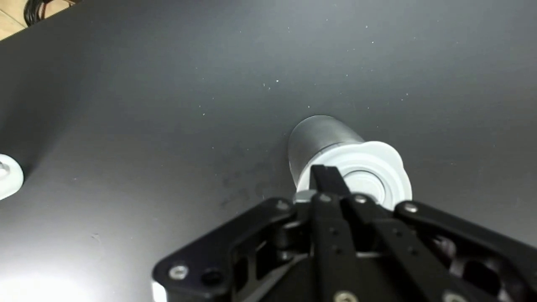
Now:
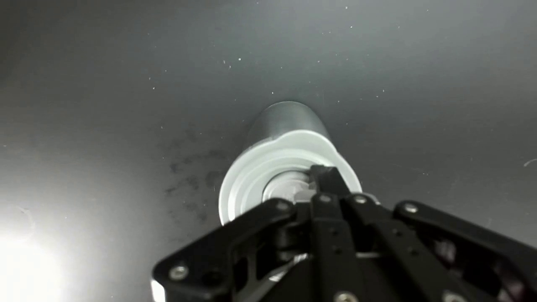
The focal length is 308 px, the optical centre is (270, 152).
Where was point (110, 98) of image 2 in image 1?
[166, 127]
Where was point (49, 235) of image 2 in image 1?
[117, 256]
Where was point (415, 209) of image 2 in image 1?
on the gripper
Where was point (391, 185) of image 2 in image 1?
[423, 178]
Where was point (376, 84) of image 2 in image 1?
[400, 89]
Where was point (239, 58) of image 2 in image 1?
[277, 80]
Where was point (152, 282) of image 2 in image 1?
on the gripper
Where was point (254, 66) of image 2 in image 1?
[290, 85]
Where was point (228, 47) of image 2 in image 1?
[266, 71]
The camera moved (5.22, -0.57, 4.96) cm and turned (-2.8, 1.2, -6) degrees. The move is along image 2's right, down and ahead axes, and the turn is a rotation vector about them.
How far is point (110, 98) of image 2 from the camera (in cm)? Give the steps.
In image 1: (166, 127)
Lens distortion: small
Without the rotation = (166, 127) rotated by (2.8, -1.2, 6) degrees = (162, 100)
Parallax in x = 162 - 110 = 52 px
Pixels from centre = 162 - 270 = -108 px
Depth = (focal length * move right - pixels from centre * move ahead) / parallax = (308 * 5.22 - (-108) * 4.96) / 52 = (1607.76 - (-535.68)) / 52 = 2143.44 / 52 = 41.2 cm
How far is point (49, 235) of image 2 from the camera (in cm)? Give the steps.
In image 1: (117, 256)
Lens distortion: small
Without the rotation = (117, 256) rotated by (2.8, -1.2, 6) degrees = (102, 224)
Parallax in x = 102 - 49 = 53 px
Pixels from centre = 102 - 270 = -168 px
Depth = (focal length * move right - pixels from centre * move ahead) / parallax = (308 * 5.22 - (-168) * 4.96) / 53 = (1607.76 - (-833.28)) / 53 = 2441.04 / 53 = 46.1 cm
